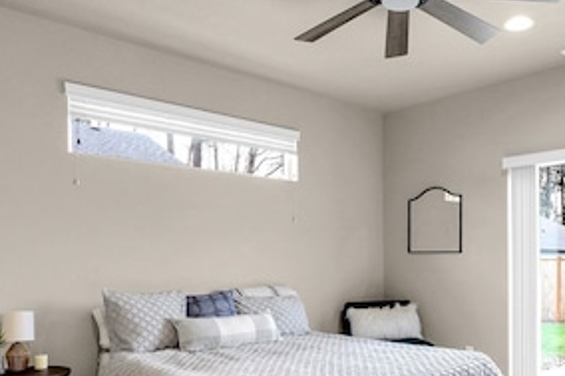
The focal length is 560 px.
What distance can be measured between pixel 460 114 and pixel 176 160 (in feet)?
8.21

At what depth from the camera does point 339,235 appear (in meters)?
5.26

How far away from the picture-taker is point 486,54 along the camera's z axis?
408 centimetres

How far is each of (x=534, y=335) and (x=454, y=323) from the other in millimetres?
739

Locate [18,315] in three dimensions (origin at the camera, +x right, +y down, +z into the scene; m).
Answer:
(-1.44, 0.74, 3.35)

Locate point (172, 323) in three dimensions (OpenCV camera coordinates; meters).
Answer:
(-0.70, 0.90, 3.74)

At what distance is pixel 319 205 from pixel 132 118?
5.78 feet

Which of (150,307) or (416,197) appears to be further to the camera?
(416,197)

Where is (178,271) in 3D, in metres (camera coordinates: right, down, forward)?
(-0.74, 0.64, 4.25)

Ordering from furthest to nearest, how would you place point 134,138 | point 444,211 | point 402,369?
point 444,211, point 134,138, point 402,369

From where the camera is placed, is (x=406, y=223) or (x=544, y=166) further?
(x=406, y=223)

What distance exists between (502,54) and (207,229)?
2.56 metres

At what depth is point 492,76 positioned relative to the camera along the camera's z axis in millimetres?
4567

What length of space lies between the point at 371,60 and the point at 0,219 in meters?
2.67

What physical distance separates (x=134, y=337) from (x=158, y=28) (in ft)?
6.51

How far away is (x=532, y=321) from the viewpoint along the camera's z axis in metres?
4.35

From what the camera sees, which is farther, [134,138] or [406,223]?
[406,223]

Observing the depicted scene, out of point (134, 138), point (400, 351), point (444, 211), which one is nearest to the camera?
point (400, 351)

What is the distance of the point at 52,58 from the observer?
13.0ft

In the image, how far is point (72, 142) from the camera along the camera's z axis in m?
3.97

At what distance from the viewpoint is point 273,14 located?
11.9 feet

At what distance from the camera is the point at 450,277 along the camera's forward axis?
193 inches

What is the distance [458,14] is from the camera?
9.23 feet
